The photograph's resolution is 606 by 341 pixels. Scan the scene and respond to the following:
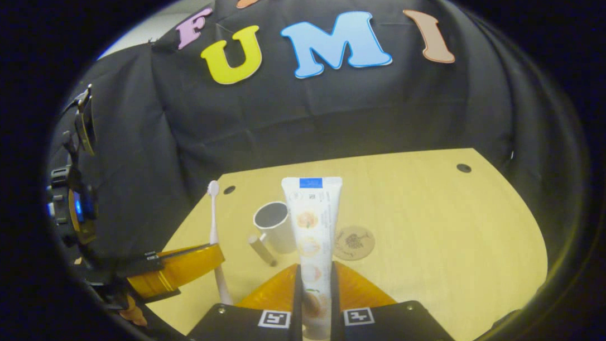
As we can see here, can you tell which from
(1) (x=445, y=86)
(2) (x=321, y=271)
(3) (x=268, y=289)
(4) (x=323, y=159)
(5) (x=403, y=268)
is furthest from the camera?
(4) (x=323, y=159)

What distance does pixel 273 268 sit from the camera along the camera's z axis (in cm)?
29.7

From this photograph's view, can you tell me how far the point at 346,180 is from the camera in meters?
0.54

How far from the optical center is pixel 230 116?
79.6 centimetres

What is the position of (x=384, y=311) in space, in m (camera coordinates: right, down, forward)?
(0.037, 0.074, 0.052)

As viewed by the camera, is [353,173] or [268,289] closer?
[268,289]

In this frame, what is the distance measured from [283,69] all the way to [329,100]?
24.6cm

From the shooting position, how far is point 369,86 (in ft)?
1.78

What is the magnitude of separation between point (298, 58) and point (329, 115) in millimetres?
297

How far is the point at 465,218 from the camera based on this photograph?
0.848ft

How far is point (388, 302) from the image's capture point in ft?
0.21

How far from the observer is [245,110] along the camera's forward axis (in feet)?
2.52

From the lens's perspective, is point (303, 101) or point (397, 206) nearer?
point (397, 206)

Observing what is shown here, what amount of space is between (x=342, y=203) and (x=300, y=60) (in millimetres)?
612

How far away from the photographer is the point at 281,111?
0.72 metres

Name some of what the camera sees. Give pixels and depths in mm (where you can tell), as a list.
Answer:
- coaster (354, 243): 311 mm
- white toothpaste tube (311, 226): 107 mm
- cup (273, 219): 346 mm
- toothbrush (214, 222)

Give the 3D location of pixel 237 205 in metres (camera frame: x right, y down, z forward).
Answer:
(-0.221, 0.128, 0.568)

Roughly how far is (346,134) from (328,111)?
12.1 cm
